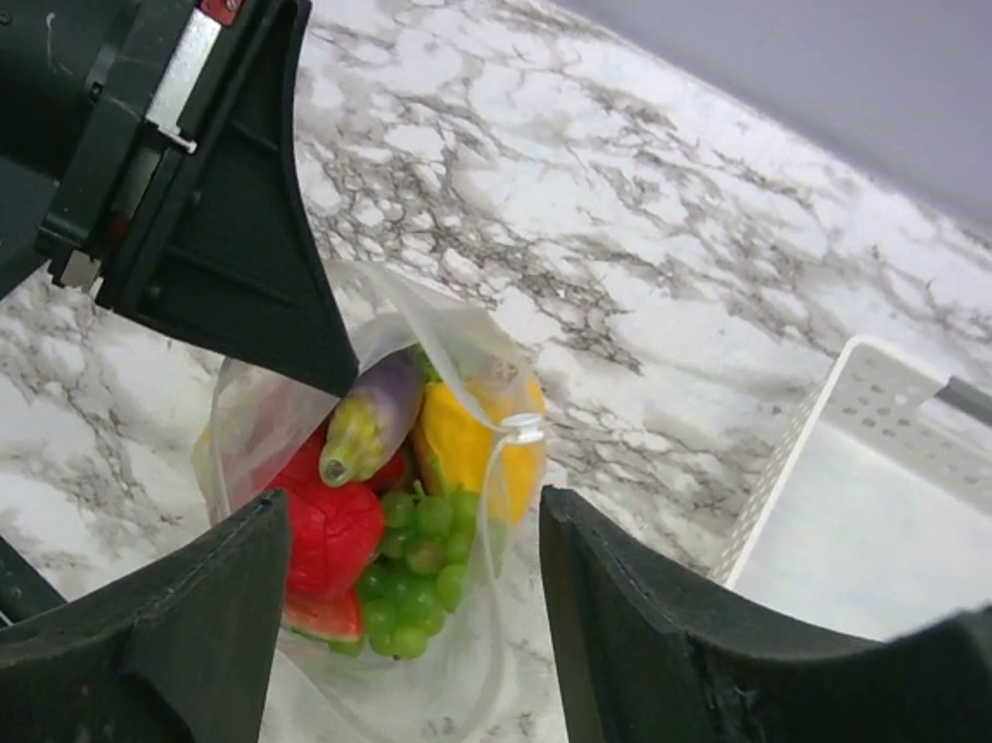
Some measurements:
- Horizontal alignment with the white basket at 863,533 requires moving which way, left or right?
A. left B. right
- B
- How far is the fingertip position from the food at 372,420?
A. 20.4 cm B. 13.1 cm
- B
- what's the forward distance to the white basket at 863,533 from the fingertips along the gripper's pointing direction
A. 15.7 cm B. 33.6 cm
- A
